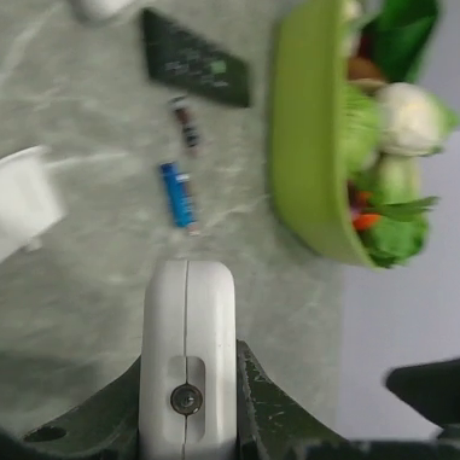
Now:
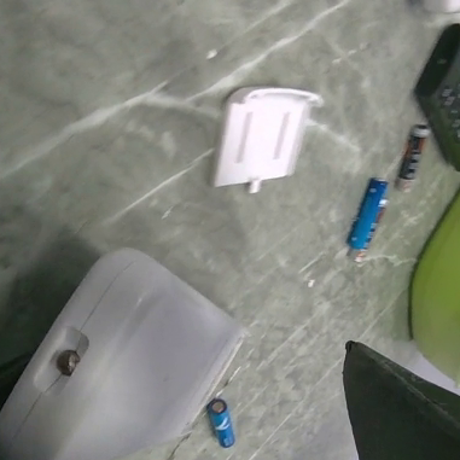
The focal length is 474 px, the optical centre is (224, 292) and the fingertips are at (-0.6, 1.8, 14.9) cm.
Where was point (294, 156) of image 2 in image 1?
[58, 198]
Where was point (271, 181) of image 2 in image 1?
[49, 230]
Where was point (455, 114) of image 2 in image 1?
[199, 73]
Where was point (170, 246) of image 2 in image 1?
out of view
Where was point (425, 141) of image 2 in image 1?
[189, 108]
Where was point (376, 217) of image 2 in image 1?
[184, 193]
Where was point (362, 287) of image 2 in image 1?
[225, 248]
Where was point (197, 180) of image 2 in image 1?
out of view
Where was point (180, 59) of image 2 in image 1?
out of view
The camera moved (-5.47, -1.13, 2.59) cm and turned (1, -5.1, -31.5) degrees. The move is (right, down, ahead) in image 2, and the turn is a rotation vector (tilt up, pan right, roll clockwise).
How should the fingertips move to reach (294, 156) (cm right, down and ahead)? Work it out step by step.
Match in image 1: (58, 198)
Lens distortion: small
Corrected for the turn = (58, 198) rotated by (-1, 5.1, 31.5) degrees = (171, 148)
Shift in x = 171 − 294 = -123 px
Pixels from centre = 171 − 224 = -53 px
Depth = (focal length × move right − pixels from centre × move ahead) / shift = (474 × (-5.47) − (-53) × 2.59) / (-123) = (-2592.78 − (-137.27)) / (-123) = -2455.51 / (-123) = 20.0 cm
Right of the camera = (x − centre x) × depth / focal length = (294 − 224) × 20.0 / 474 = 3.0 cm
Down from the camera = (y − centre y) × depth / focal length = (156 − 292) × 20.0 / 474 = -5.7 cm
Offset = (right, down, depth) − fingertips = (3.0, -5.7, 20.0) − (-0.6, 1.8, 14.9) = (3.6, -7.5, 5.1) cm
If I closed now, would that point be between the fingertips? no
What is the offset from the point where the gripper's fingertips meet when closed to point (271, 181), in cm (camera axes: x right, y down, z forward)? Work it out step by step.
Match in image 1: (49, 230)
Lens distortion: small
Corrected for the turn = (49, 230) rotated by (-1, 5.1, 31.5) degrees = (148, 171)
Shift in x = 148 − 271 = -123 px
Pixels from centre = 148 − 224 = -76 px
Depth = (focal length × move right − pixels from centre × move ahead) / shift = (474 × (-5.47) − (-76) × 2.59) / (-123) = (-2592.78 − (-196.84)) / (-123) = -2395.94 / (-123) = 19.5 cm
Right of the camera = (x − centre x) × depth / focal length = (271 − 224) × 19.5 / 474 = 1.9 cm
Down from the camera = (y − centre y) × depth / focal length = (181 − 292) × 19.5 / 474 = -4.6 cm
Offset = (right, down, depth) − fingertips = (1.9, -4.6, 19.5) − (-0.6, 1.8, 14.9) = (2.5, -6.4, 4.6) cm
If I closed now, would that point be between the fingertips? no
